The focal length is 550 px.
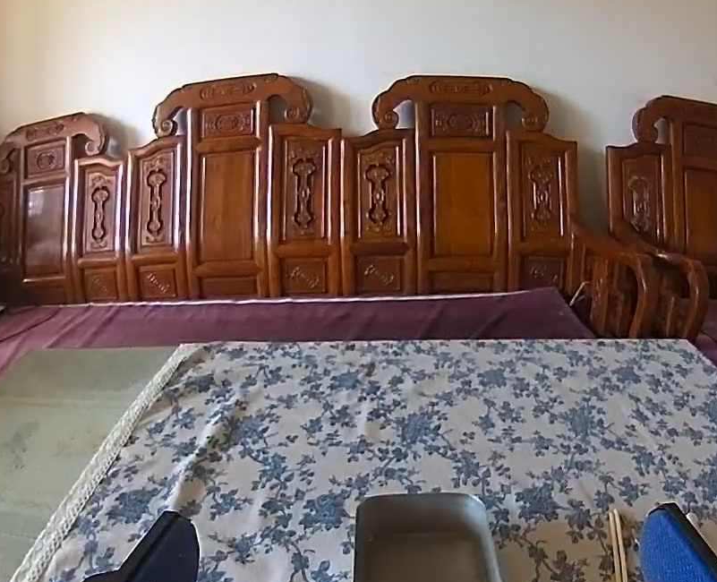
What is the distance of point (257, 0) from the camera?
156.1 centimetres

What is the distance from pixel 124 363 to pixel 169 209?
2.757 ft

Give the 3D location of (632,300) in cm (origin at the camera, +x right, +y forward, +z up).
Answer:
(61.1, 112.7, -1.0)

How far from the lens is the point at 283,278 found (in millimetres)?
1654

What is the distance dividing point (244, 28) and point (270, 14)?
3.59 inches

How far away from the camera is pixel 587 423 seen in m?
0.70

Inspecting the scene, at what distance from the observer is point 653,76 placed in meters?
1.50

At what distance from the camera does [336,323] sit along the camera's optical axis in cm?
140.3

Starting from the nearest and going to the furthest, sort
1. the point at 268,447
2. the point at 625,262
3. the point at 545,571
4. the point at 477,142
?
the point at 545,571 → the point at 268,447 → the point at 625,262 → the point at 477,142

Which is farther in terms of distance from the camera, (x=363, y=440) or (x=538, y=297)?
(x=538, y=297)

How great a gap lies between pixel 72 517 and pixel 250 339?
808 mm

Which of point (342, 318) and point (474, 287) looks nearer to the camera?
point (342, 318)

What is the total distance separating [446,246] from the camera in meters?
1.60

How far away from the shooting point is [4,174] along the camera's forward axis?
67.81 inches

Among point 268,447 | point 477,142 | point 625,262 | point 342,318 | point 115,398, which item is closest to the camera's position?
point 268,447

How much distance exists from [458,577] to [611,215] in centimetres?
138.8

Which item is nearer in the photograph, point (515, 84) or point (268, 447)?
point (268, 447)

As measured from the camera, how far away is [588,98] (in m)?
1.55

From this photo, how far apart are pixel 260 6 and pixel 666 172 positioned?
4.514 ft

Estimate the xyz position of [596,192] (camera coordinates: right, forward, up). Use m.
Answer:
(0.743, 1.615, 0.327)

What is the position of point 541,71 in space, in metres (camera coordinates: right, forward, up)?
(0.541, 1.543, 0.694)

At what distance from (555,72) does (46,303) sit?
1852mm

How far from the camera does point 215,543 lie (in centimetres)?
51.1
